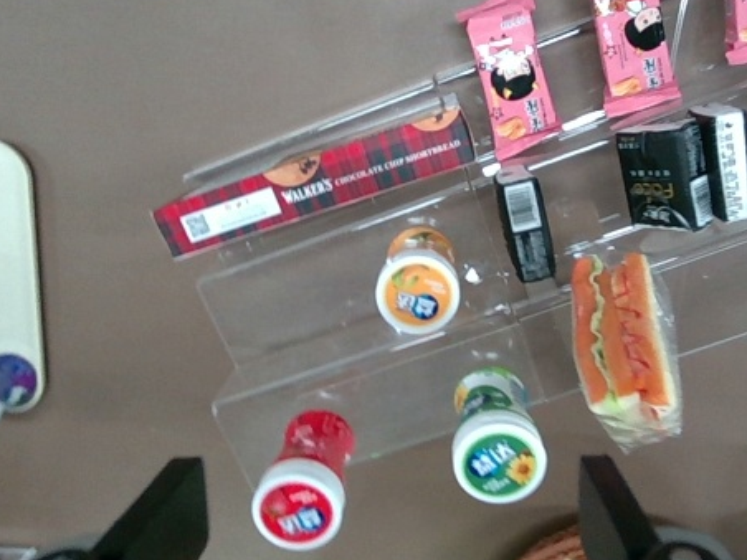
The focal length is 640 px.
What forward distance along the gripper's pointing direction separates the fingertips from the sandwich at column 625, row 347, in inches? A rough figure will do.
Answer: 8 in
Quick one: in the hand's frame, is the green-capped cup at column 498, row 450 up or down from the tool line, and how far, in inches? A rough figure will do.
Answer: 4 in down
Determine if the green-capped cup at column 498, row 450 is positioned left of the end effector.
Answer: no
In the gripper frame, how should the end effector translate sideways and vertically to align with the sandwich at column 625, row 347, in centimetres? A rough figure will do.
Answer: 11 cm to the right and 3 cm down
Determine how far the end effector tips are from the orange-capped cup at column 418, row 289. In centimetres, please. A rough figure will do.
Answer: 26 cm
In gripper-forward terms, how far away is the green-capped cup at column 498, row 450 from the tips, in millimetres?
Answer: 209 mm
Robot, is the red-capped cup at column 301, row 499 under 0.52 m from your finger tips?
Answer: yes
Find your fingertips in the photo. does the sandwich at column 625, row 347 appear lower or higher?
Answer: higher
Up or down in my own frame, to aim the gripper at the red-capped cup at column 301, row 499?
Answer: down
